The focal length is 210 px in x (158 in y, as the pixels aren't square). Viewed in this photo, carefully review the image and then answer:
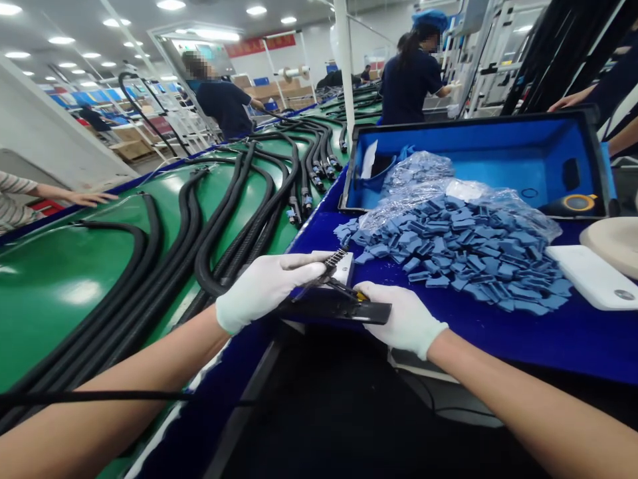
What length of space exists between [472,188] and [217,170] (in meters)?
1.55

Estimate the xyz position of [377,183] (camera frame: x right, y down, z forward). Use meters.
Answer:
(0.213, -0.265, 0.734)

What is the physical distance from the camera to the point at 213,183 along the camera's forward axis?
4.139ft

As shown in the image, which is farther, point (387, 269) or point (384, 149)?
point (384, 149)

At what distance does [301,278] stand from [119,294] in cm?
58.7

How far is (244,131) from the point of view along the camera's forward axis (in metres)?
2.24

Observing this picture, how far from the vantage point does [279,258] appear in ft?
0.97

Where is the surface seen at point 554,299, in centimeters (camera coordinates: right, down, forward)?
(37.5, 12.6, 29.8)

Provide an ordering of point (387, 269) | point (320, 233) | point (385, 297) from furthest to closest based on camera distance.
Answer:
1. point (320, 233)
2. point (387, 269)
3. point (385, 297)

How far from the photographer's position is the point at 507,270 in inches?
12.78

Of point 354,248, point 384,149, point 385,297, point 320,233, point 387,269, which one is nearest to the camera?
point 385,297

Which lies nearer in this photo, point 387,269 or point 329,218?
point 387,269

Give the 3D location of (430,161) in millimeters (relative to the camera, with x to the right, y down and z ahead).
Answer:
(326, -300, 578)

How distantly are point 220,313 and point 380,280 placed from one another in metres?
0.29

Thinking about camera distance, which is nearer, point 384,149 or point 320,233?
point 320,233

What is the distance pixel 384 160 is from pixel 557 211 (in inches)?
21.40

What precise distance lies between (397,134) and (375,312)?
77.7cm

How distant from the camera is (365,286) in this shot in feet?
1.02

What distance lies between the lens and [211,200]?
3.383 ft

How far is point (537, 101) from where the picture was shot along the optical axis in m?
1.24

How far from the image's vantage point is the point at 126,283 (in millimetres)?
613

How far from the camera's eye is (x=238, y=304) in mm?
255

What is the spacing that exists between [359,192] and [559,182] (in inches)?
23.77
